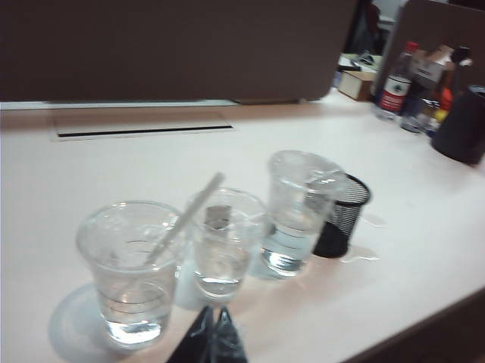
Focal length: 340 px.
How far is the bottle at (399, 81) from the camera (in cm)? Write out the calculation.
Real span ~ 6.8 cm
Endpoints: (388, 77), (409, 85)
Span in pixels = sqrt((409 - 388)**2 + (85 - 77)**2) = 22 px
Distance from the camera = focal length * real span / span in pixels = 340 * 6.8 / 22 = 105.1 cm
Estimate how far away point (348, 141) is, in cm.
91.4
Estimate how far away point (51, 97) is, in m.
0.754
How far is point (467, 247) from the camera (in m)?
0.593
